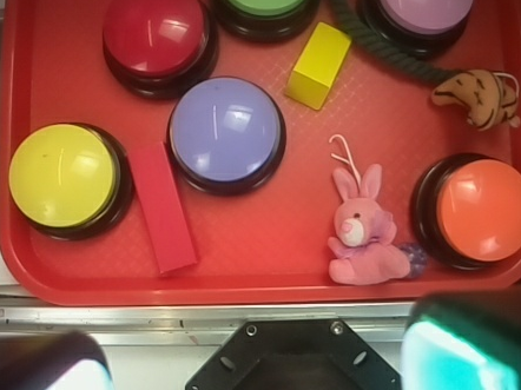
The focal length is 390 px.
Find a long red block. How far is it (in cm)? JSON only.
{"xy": [164, 209], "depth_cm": 27.9}
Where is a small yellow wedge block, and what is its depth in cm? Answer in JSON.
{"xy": [318, 65], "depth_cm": 27.7}
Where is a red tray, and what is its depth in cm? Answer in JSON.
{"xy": [259, 263], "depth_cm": 28.9}
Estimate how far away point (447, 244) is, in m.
0.268
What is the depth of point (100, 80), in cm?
29.4
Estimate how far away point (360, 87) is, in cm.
29.7
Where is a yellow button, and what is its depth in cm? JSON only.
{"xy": [61, 176], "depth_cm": 25.9}
